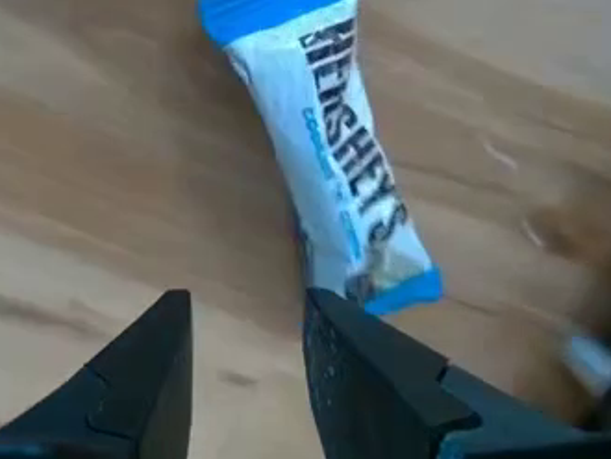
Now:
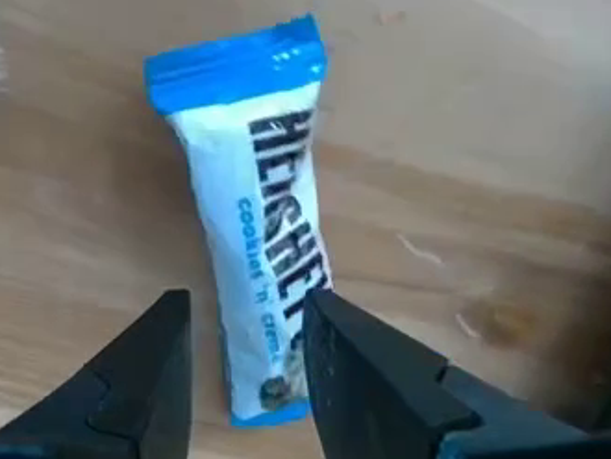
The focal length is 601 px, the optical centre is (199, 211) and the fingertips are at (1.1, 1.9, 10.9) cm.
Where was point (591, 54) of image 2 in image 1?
out of view
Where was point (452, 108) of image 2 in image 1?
[539, 11]
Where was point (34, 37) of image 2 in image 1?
out of view
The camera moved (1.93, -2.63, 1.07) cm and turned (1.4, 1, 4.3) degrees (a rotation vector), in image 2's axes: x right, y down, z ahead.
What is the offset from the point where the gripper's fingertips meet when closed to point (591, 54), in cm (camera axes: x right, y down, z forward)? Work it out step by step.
In image 1: out of view, so can't triangulate
Depth by eye ~ 13.2 cm
Right of the camera = (x - centre x) * depth / focal length = (591 - 199) * 13.2 / 601 = 8.6 cm
Down from the camera = (y - centre y) * depth / focal length = (54 - 211) * 13.2 / 601 = -3.4 cm
From the fingertips = (right, down, depth) - fingertips = (8.6, -3.4, 13.2) - (1.1, 1.9, 10.9) = (7.5, -5.3, 2.3) cm
Would closing now pinch that exact spot? no
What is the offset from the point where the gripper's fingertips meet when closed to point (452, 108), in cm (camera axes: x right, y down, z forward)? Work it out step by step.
In image 1: (539, 11)
Lens distortion: small
Without the rotation = (539, 11) rotated by (-1.4, -1, -4.3) degrees = (508, 5)
Parallax in y = 5 - 108 = -103 px
Pixels from centre = 5 - 211 = -206 px
Depth = (focal length * move down - pixels from centre * move ahead) / parallax = (601 * (-2.63) - (-206) * 1.07) / (-103) = (-1580.63 - (-220.42)) / (-103) = -1360.21 / (-103) = 13.2 cm
Right of the camera = (x - centre x) * depth / focal length = (452 - 199) * 13.2 / 601 = 5.6 cm
Down from the camera = (y - centre y) * depth / focal length = (108 - 211) * 13.2 / 601 = -2.3 cm
From the fingertips = (right, down, depth) - fingertips = (5.6, -2.3, 13.2) - (1.1, 1.9, 10.9) = (4.5, -4.2, 2.3) cm
Would closing now pinch that exact spot? no
